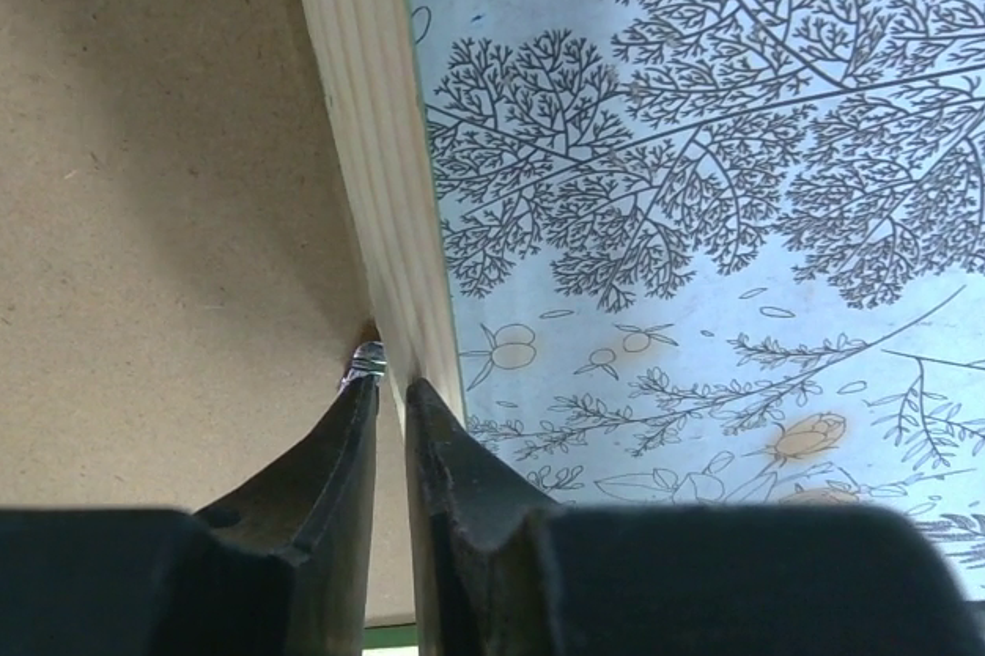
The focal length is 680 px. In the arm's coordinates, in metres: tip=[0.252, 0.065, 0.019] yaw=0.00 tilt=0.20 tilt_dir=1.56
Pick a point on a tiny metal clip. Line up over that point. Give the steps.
Tiny metal clip: pixel (367, 361)
Spot straight below the gripper: (389, 364)
Gap right in the picture: about -0.005 m
Gap up in the picture: about -0.001 m
Picture right, in the arm's axes = (cos(yaw), sin(yaw)) = (cos(0.00), sin(0.00)) = (1.000, 0.000)
Picture up, in the arm's axes = (-sin(yaw), cos(yaw)) = (0.000, 1.000)
Move = gap right * picture right + gap up * picture up = -0.005 * (1.000, 0.000) + (-0.001) * (0.000, 1.000) = (-0.005, -0.001) m
Target = tip + move = (0.252, 0.065) + (-0.005, -0.001) = (0.247, 0.064) m
Distance to move = sqrt((-0.005)^2 + (-0.001)^2) = 0.005 m
Lined up before the move (within 0.02 m)? 0.005 < 0.02, so yes
